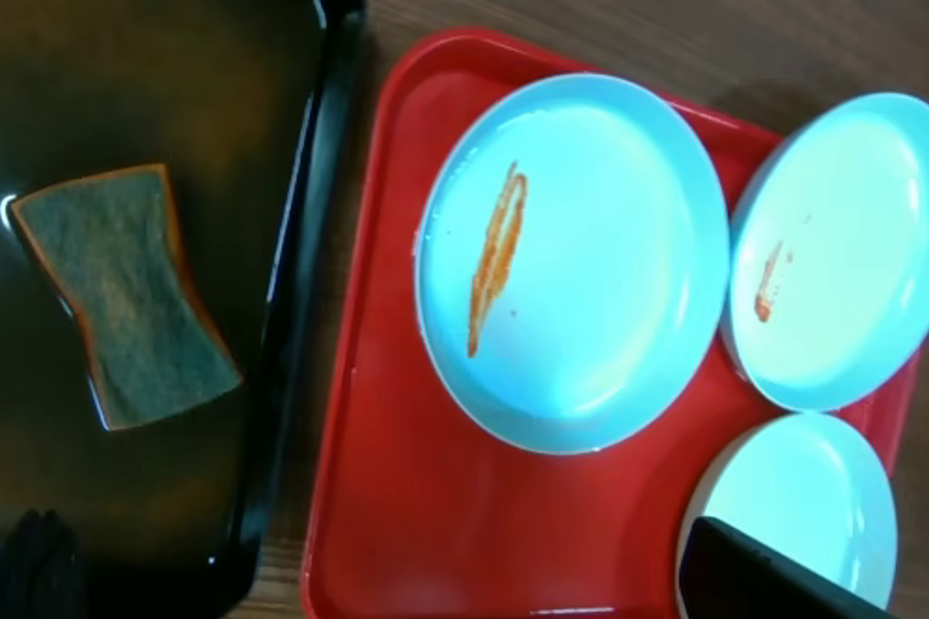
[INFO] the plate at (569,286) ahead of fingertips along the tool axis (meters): 0.224
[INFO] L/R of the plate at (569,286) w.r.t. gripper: right
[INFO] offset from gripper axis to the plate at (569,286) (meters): right 0.098; down 0.042
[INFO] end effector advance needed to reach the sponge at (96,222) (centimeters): 13.5
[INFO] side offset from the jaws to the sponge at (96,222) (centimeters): left 9.9
